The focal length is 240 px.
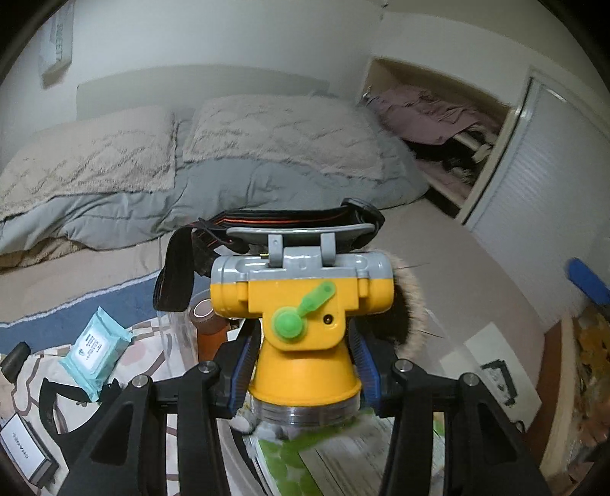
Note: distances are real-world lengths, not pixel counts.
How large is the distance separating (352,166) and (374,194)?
0.122 metres

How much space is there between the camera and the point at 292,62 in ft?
2.499

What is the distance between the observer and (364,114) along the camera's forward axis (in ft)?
2.730

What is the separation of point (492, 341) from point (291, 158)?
0.746m

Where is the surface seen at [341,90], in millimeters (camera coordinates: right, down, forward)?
(200, -892, 983)

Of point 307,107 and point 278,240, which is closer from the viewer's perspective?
point 278,240

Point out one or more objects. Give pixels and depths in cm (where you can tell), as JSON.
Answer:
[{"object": "clear plastic bin", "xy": [450, 355]}, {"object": "black-and-white box", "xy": [25, 451]}, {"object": "green-and-white packet", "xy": [343, 454], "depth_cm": 13.6}, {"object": "yellow headlamp", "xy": [302, 316], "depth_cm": 8.8}]

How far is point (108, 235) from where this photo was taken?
41.8 centimetres

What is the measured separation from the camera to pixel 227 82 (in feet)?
2.291

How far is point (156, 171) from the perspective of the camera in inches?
18.16

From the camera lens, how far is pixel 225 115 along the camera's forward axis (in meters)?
0.565

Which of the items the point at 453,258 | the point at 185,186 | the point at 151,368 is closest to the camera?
the point at 151,368

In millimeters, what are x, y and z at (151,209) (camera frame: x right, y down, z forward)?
(-359, -122, 462)

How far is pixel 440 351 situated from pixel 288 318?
0.460 meters

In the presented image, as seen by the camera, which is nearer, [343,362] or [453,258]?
[343,362]

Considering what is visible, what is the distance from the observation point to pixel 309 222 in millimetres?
116

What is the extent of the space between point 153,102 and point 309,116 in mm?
602

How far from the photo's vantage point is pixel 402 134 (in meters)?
0.931
